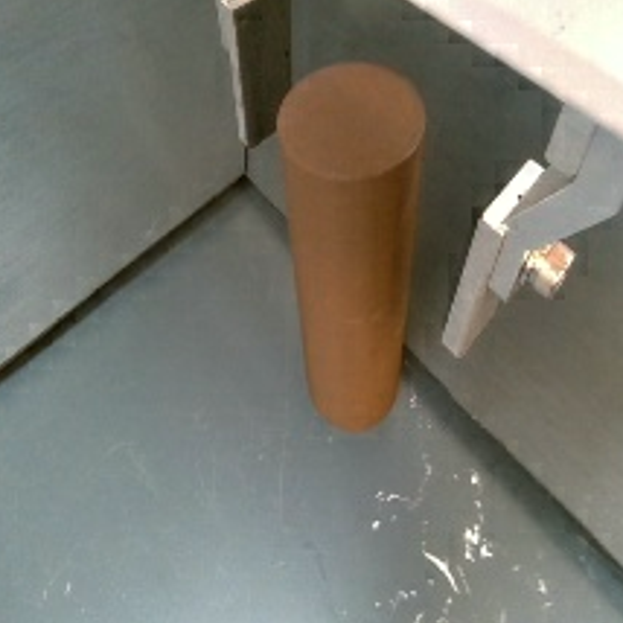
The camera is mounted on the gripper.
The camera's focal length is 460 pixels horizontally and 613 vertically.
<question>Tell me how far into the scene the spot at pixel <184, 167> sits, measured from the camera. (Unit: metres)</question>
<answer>0.242 m</answer>
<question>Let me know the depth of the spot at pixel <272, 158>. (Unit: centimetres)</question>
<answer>24.6 cm</answer>
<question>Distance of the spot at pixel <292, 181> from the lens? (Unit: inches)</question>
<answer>4.8 in</answer>
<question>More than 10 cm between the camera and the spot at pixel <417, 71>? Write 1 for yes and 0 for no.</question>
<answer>1</answer>
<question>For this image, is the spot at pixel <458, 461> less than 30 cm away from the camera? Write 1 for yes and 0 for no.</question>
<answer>1</answer>
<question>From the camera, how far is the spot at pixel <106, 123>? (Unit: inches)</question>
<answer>8.8 in</answer>
